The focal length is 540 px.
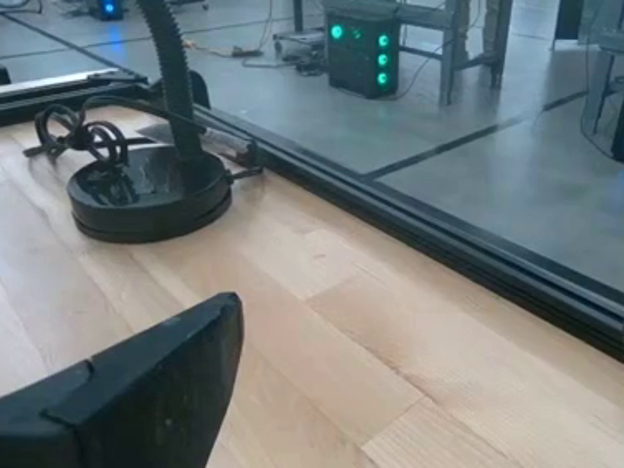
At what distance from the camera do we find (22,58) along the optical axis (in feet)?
13.456

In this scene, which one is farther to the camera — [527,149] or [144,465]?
[527,149]

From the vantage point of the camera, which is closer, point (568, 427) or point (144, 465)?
point (144, 465)

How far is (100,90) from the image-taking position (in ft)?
2.489

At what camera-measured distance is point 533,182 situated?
227.8 cm

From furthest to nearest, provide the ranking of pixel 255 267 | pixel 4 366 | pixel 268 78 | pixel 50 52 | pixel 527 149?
pixel 50 52
pixel 268 78
pixel 527 149
pixel 255 267
pixel 4 366

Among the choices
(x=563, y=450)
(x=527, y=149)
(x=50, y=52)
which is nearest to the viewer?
(x=563, y=450)

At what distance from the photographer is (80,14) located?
5.479m

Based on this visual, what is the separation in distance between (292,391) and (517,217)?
6.312 feet

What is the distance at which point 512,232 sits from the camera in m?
1.932

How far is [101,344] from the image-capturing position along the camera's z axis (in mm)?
335

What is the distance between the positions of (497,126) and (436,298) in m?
2.807

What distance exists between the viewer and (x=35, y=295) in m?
0.384

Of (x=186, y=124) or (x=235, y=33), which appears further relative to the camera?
(x=235, y=33)

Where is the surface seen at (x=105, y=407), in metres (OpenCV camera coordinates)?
(-0.026, 0.022, 0.072)

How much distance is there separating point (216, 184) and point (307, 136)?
2454 mm

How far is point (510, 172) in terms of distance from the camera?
237.4 centimetres

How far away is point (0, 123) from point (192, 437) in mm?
718

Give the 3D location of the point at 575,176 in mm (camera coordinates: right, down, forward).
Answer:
(1202, -267, 2326)

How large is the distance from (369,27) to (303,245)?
313.4 centimetres

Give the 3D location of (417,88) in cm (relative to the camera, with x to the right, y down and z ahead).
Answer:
(72.5, -98.8, 359.7)

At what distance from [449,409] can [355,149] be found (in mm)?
2473

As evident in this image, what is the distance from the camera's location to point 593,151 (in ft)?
8.396
